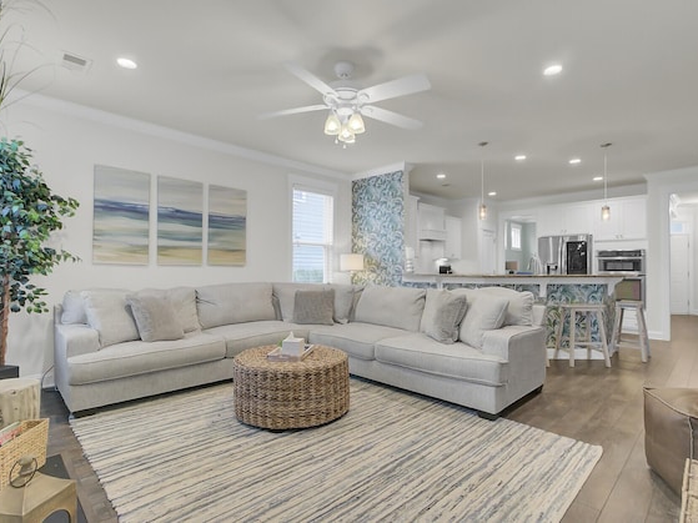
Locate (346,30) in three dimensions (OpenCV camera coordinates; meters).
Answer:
(-0.01, -1.50, 2.42)

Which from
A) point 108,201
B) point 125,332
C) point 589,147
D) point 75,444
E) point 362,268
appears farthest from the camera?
point 362,268

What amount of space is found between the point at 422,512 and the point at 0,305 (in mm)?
3421

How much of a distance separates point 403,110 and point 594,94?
167 cm

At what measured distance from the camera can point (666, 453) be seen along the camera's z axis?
73.7 inches

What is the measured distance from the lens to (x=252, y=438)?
8.17 ft

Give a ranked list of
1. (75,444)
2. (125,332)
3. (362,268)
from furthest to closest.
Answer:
(362,268)
(125,332)
(75,444)

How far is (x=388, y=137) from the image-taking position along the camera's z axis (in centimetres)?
445

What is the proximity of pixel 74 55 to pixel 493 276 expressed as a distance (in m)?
4.57

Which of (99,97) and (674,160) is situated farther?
(674,160)

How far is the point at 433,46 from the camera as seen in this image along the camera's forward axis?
2566mm

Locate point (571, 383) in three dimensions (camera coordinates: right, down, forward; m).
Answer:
(2.16, 1.19, 3.54)

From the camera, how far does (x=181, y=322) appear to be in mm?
3685

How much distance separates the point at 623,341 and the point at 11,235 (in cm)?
692

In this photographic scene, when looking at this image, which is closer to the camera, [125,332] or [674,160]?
[125,332]

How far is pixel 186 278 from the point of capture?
4.49 m

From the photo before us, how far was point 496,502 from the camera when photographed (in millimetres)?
1796

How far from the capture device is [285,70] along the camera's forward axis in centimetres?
294

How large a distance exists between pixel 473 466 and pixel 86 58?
12.7 feet

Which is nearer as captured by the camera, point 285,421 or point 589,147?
point 285,421

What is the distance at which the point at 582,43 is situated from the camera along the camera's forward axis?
2.47m

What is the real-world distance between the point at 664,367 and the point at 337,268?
4.39m

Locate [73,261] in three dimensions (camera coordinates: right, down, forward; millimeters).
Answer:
(-2646, 0, 3677)
